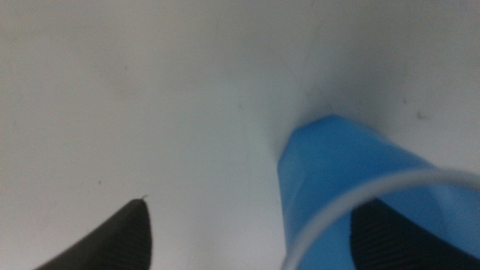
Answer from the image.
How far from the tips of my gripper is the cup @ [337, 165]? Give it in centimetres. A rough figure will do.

About 5 centimetres.

